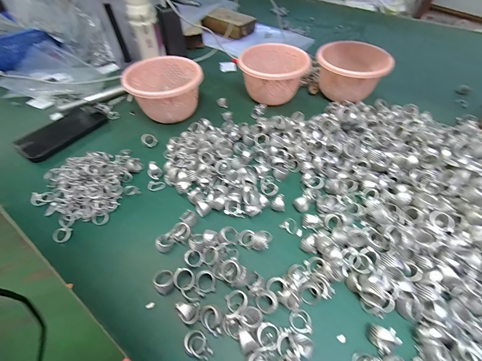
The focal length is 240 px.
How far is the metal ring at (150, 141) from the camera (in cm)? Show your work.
Endpoints: (140, 140), (158, 140)
True span ≈ 3.3 cm
Apparent span = 158 - 140 = 18 px
Depth = focal length · true span / apparent span = 240 · 3.3 / 18 = 44.0 cm
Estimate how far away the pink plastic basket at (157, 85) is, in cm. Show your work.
Endpoints: (120, 79), (203, 79)
True span ≈ 17.1 cm
Apparent span = 203 - 120 = 83 px
Depth = focal length · true span / apparent span = 240 · 17.1 / 83 = 49.4 cm
